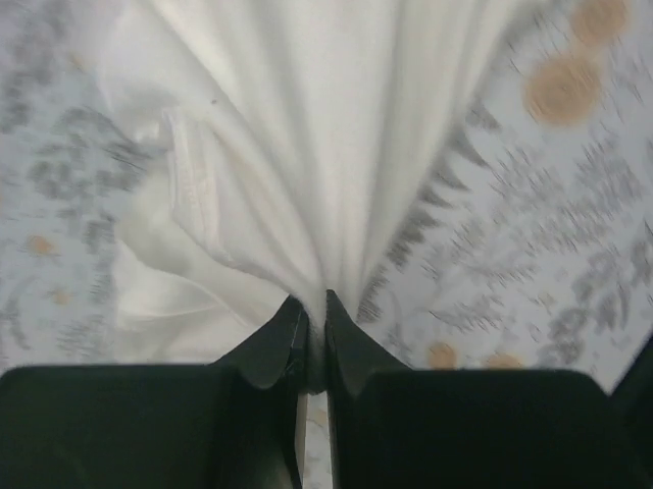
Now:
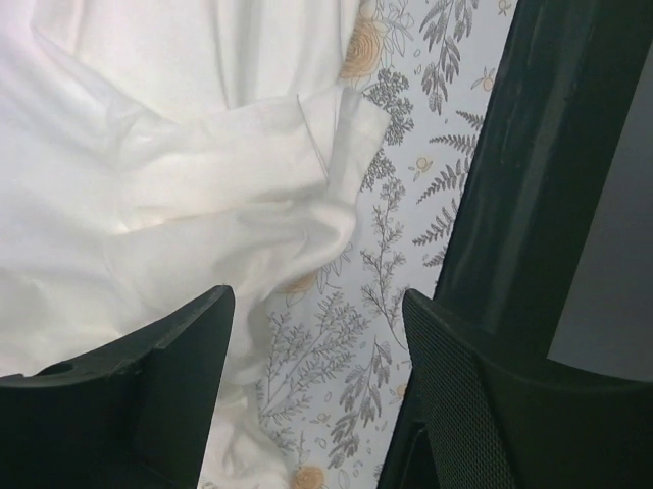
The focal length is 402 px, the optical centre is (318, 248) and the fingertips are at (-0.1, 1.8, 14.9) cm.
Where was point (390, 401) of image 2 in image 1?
[641, 312]
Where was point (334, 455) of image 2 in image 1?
[544, 356]
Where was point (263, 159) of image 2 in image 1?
out of view
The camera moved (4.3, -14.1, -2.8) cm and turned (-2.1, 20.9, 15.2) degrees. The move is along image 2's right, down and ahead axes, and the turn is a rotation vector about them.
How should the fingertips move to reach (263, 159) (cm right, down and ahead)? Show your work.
Match in image 1: out of view, so can't triangulate
Estimated depth ~ 21.7 cm
Right of the camera = (x - centre x) * depth / focal length = (263 - 318) * 21.7 / 402 = -3.0 cm
Down from the camera = (y - centre y) * depth / focal length = (159 - 248) * 21.7 / 402 = -4.8 cm
From the fingertips = (right, down, depth) - fingertips = (-3.0, -4.8, 21.7) - (-0.1, 1.8, 14.9) = (-2.9, -6.6, 6.8) cm
Between the fingers? no
